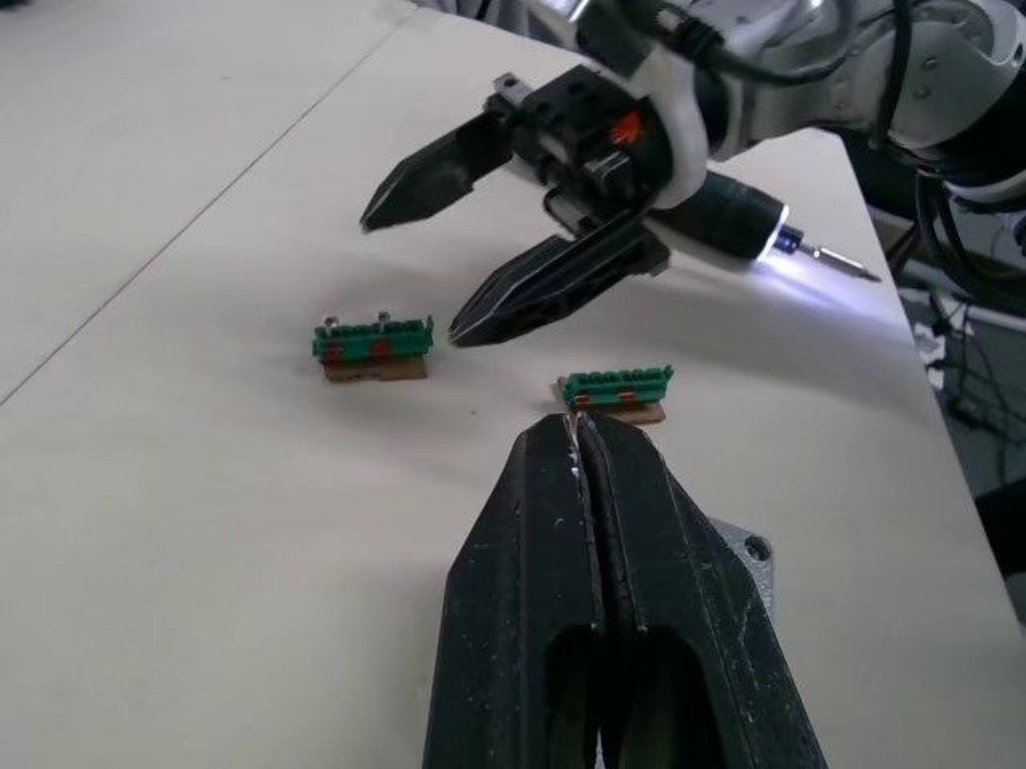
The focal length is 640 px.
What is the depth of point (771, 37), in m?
0.21
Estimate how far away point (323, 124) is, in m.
0.41
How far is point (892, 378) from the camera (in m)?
0.34
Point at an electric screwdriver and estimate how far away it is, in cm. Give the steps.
Position in the image: (735, 231)
Edge pixels: (759, 256), (782, 202)
Apparent size = √((782 - 759)² + (256 - 202)²) = 59 px
Real size ≈ 3.2 cm
Distance from the camera = focal length × real size / apparent size = 640 × 3.2 / 59 = 34.7 cm
